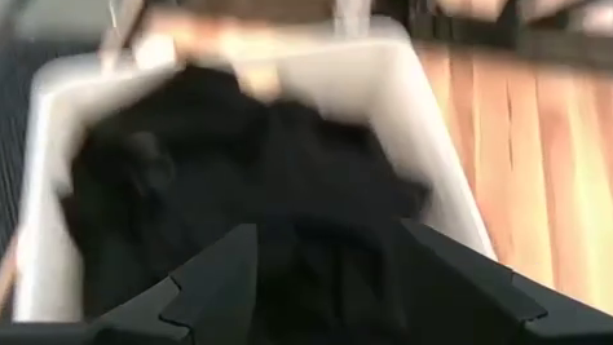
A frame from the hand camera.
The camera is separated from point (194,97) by fourteen inches.
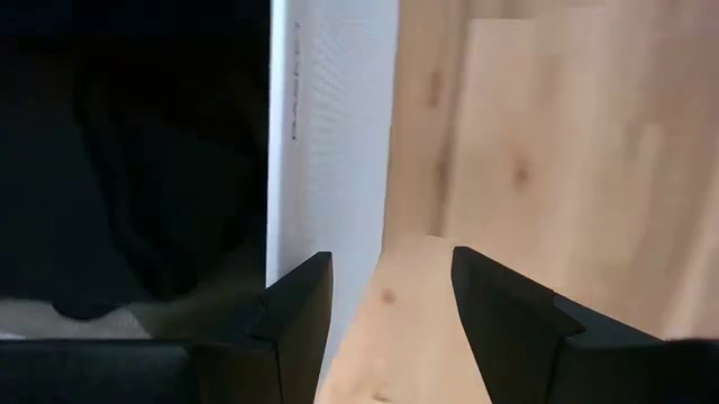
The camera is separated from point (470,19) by eleven inches.
